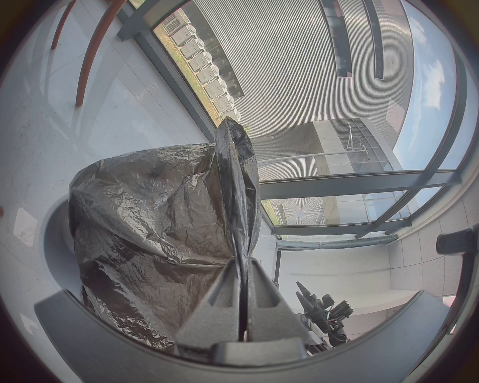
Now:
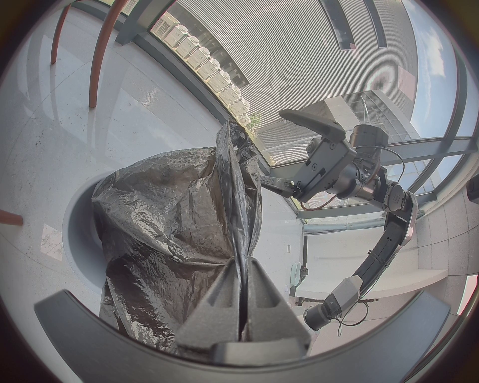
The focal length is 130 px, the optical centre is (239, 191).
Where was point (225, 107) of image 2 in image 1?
[213, 118]
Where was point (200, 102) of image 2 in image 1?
[188, 112]
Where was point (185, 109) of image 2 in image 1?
[171, 117]
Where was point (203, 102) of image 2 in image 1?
[191, 112]
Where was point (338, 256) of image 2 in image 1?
[310, 273]
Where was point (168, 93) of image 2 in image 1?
[156, 99]
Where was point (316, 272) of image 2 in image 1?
[288, 287]
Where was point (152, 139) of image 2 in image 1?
[131, 146]
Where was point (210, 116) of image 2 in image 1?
[196, 127]
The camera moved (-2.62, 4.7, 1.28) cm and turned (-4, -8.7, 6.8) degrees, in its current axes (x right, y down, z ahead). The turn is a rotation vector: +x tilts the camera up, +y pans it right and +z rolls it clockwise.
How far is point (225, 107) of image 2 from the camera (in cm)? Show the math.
Same point in image 1: (213, 118)
Lens distortion: too large to triangulate
Depth by eye: about 75.0 cm
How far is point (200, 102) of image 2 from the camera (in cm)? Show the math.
Same point in image 1: (188, 112)
Lens distortion: too large to triangulate
Depth by eye: about 64.9 cm
